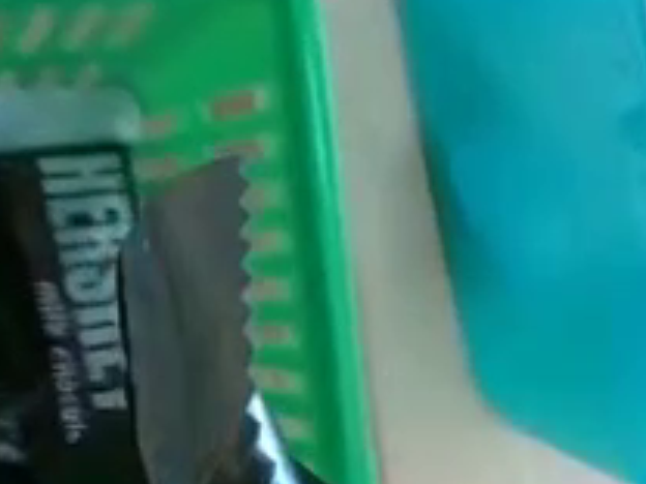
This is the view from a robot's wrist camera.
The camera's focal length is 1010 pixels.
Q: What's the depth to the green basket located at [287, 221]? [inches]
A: 5.8 inches
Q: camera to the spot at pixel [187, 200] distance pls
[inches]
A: 3.3 inches
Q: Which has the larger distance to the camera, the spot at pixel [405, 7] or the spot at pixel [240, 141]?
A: The spot at pixel [405, 7]
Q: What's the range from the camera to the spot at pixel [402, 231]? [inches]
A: 8.6 inches
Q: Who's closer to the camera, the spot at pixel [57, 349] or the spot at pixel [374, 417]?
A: The spot at pixel [57, 349]
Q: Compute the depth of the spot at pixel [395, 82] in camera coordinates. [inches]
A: 8.6 inches
